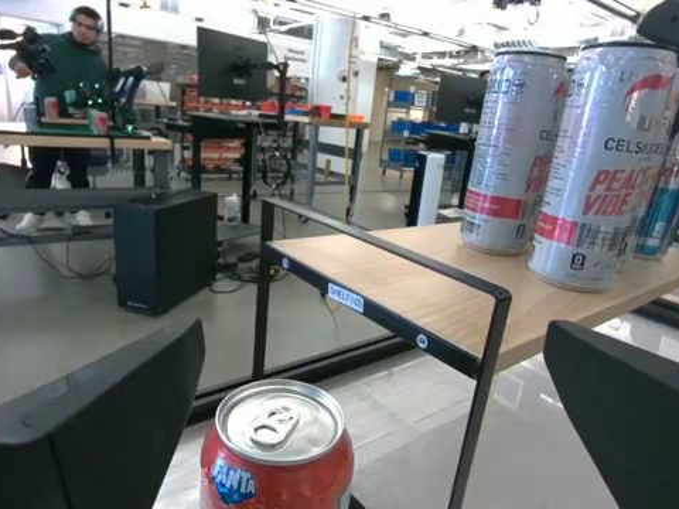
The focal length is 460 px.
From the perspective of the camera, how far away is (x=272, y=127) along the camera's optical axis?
3.423m

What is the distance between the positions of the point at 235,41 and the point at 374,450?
3.066 meters

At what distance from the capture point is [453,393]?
451 mm

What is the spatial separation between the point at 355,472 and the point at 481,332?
0.172 metres

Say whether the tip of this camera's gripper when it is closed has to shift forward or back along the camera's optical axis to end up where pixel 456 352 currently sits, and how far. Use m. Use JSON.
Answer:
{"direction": "forward", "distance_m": 0.109}

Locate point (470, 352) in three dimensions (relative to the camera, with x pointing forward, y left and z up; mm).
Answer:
(214, -61, -46)

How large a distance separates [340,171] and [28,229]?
319.3cm

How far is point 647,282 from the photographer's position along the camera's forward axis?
365 millimetres

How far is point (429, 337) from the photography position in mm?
230

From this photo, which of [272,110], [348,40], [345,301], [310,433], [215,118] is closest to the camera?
[310,433]

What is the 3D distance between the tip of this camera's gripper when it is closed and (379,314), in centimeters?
14.7

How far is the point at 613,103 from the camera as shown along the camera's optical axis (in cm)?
30.5

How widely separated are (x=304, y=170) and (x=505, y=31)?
2728 mm

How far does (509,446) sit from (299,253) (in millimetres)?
251

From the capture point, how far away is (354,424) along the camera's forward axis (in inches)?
15.46

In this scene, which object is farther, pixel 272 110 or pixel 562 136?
pixel 272 110

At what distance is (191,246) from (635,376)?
8.609 feet

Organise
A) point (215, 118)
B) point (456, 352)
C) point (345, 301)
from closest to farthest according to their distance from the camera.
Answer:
point (456, 352) < point (345, 301) < point (215, 118)

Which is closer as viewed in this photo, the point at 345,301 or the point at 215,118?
the point at 345,301

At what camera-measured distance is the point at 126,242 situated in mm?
2258

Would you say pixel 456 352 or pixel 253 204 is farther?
pixel 253 204

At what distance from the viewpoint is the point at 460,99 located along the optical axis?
414.4 centimetres

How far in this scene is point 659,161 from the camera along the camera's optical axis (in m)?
0.312

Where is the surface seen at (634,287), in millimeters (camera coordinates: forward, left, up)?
(347, -224, -25)

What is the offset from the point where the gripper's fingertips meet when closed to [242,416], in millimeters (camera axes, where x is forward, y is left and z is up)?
(81, 50, -47)

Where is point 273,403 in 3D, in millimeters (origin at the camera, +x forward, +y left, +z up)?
(200, 29, -66)

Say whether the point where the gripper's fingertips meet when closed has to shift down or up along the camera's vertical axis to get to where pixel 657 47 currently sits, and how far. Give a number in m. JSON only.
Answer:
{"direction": "up", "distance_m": 0.150}
